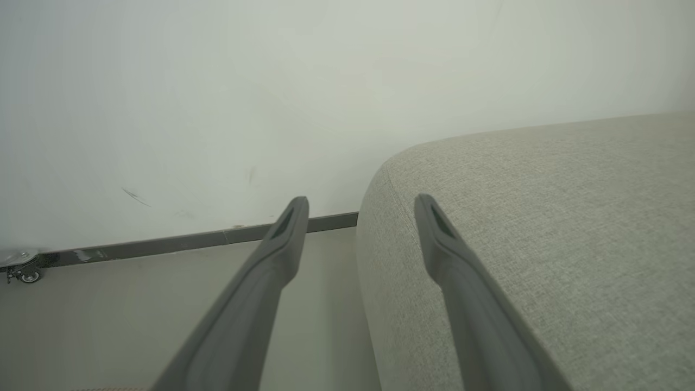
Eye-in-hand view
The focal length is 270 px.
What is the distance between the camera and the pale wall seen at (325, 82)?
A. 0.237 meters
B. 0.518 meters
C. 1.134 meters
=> B
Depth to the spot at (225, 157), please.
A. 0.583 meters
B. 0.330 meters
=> A
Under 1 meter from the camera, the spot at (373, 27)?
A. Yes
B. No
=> A
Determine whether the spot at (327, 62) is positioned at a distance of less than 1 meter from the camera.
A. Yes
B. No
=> A
